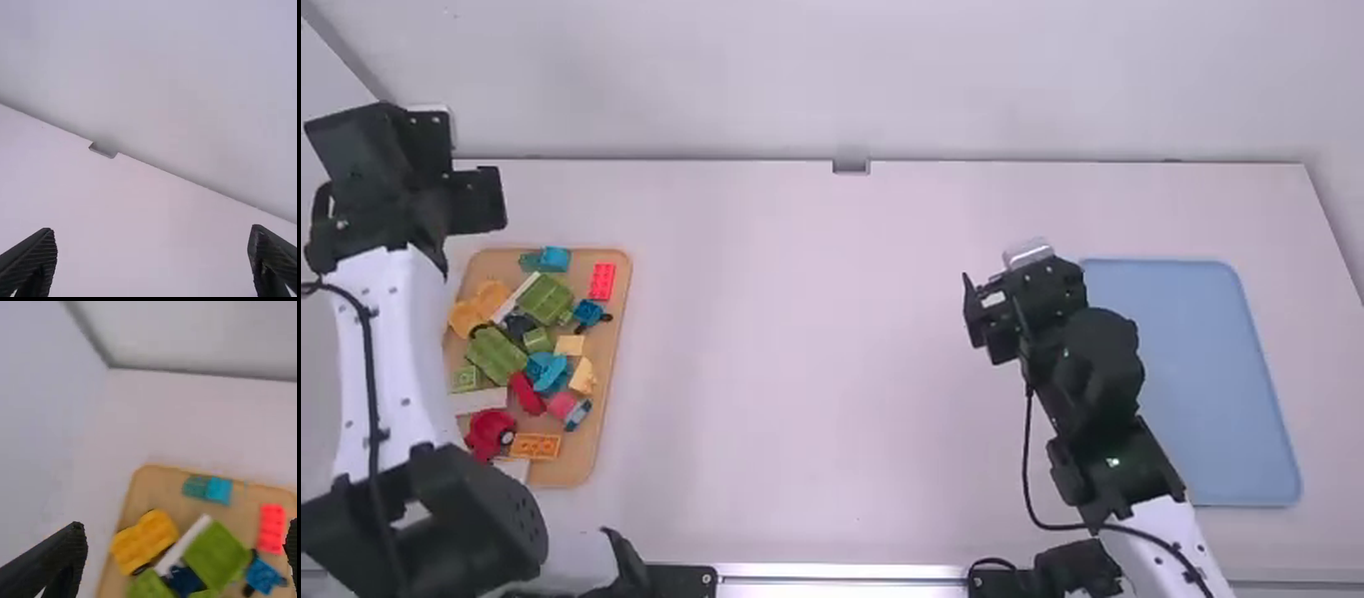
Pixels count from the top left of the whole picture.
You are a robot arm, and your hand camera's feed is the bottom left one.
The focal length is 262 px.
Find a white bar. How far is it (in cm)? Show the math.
Position in the image: (187, 545)
Opposite edges: (158, 573), (211, 517)
Apparent size = √((211 − 158)² + (573 − 517)²) = 77 px
Physical size ≈ 9.9 cm
Distance from the camera = focal length × physical size ÷ apparent size = 262 × 9.9 ÷ 77 = 33.7 cm
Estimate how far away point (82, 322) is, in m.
0.470
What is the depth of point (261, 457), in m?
0.413
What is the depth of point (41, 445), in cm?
40.9
